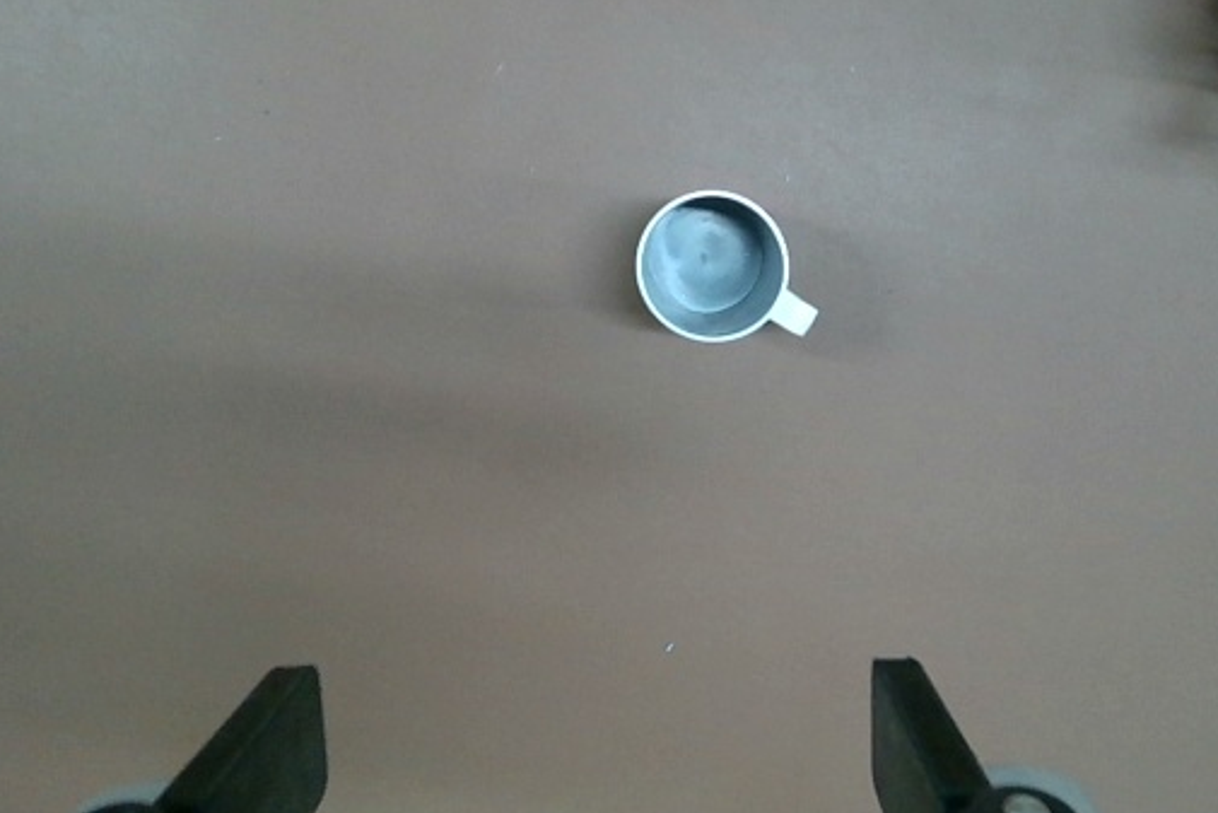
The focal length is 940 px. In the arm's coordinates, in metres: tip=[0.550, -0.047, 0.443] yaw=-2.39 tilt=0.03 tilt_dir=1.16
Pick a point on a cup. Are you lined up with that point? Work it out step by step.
Cup: at (712, 259)
Spot straight below the gripper: (659, 341)
Offset right in the picture ≈ 0.034 m
Offset up in the picture ≈ 0.052 m
Picture right, in the arm's axes = (cos(yaw), sin(yaw)) = (cos(-2.39), sin(-2.39)) = (-0.731, -0.683)
Picture up, in the arm's axes = (-sin(yaw), cos(yaw)) = (0.683, -0.731)
Move = offset right × picture right + offset up × picture up = 0.034 × (-0.731, -0.683) + 0.052 × (0.683, -0.731) = (0.011, -0.061) m
Goal = tip + move = (0.550, -0.047) + (0.011, -0.061) = (0.561, -0.108) m
Length of the move = √(0.011² + (-0.061)²) = 0.062 m
Lined up (within 0.02 m)? 0.062 ≥ 0.02, so no
